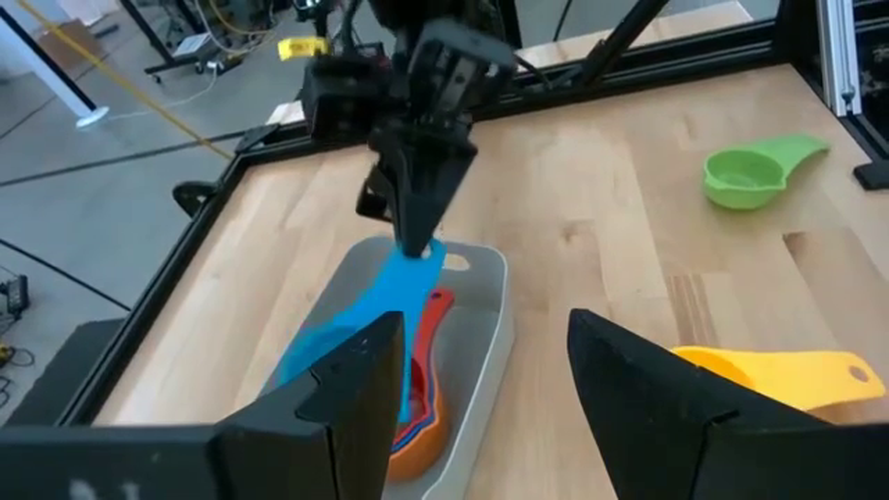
sideways + vertical offset from gripper axis to the yellow measuring cup located at (813, 379)
Go 19.9 cm right and 10.0 cm down.

side-to-side offset of the green measuring cup located at (748, 168) from fingertips
Roughly 24.5 cm right for the green measuring cup located at (748, 168).

For this image, determine the depth of the yellow measuring cup located at (813, 379).
Its depth is about 25.6 cm.

How far does the arm still need to advance before the fingertips are even with the green measuring cup located at (748, 168)?
About 28.8 cm along the axis.

